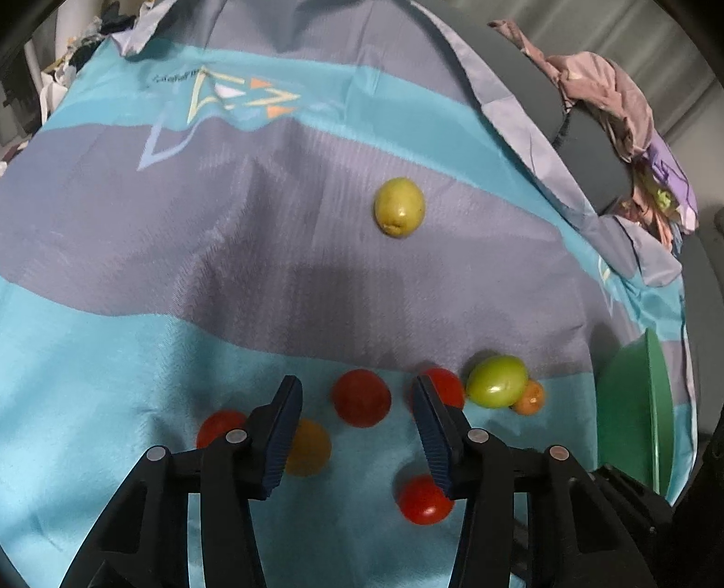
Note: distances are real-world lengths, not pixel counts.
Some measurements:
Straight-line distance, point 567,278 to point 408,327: 18.0 cm.
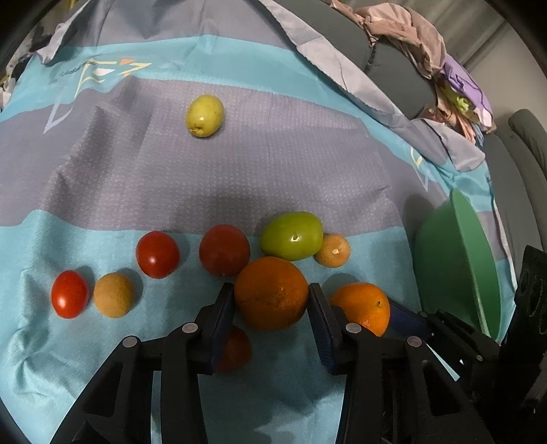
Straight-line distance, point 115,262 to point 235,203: 9.8 cm.
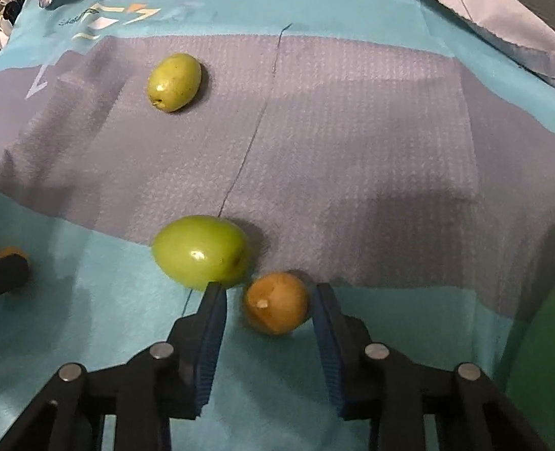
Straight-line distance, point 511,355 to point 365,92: 17.4 cm.
